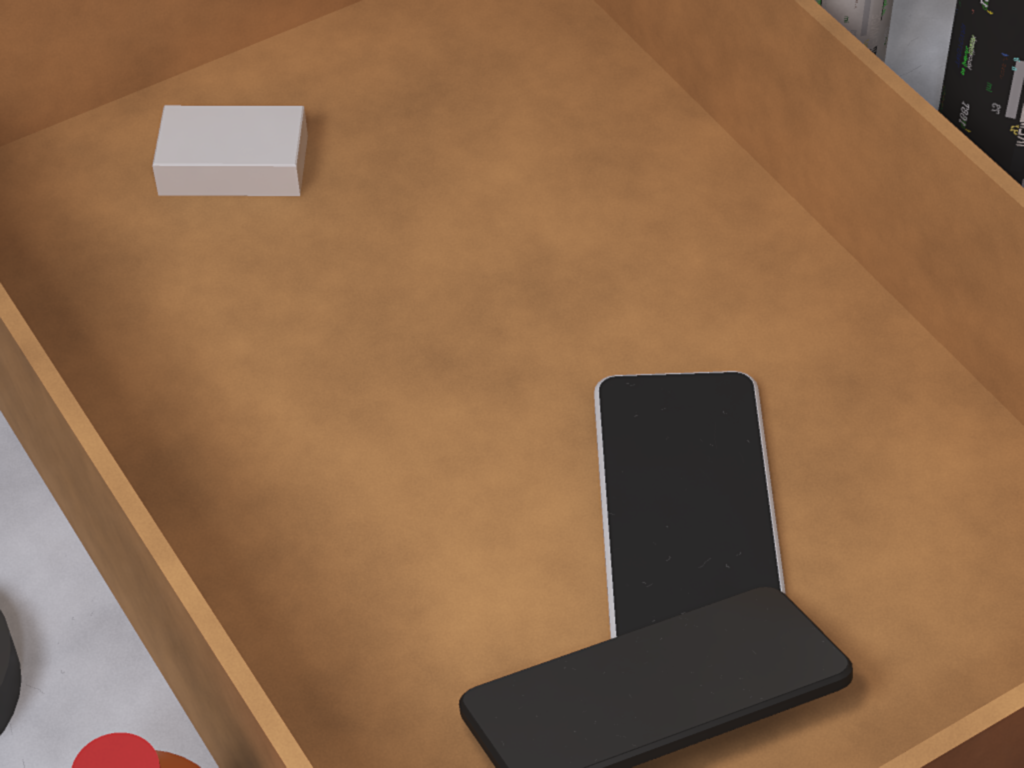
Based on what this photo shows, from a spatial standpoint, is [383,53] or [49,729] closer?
[49,729]

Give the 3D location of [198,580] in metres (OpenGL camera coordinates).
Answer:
(-0.137, -0.086, -0.961)

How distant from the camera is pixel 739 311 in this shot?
1.06m

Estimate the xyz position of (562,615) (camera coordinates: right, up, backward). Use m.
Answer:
(0.022, -0.099, -0.945)

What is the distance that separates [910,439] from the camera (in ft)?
3.29

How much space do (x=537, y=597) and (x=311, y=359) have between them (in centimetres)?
17.4

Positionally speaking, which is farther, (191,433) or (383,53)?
(383,53)

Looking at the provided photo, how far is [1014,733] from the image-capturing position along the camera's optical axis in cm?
78.7

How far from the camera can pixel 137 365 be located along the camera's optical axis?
1.04m

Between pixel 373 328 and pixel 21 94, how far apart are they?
23.3cm

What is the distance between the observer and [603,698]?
87.9 centimetres

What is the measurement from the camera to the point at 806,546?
38.04 inches

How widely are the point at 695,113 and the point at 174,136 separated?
26.9 cm

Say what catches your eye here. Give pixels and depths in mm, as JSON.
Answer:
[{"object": "phone", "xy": [658, 687], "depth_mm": 882}]

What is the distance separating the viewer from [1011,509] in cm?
97.7

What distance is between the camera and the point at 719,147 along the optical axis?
1132mm

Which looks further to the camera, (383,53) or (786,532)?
(383,53)

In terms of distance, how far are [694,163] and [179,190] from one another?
10.31 inches
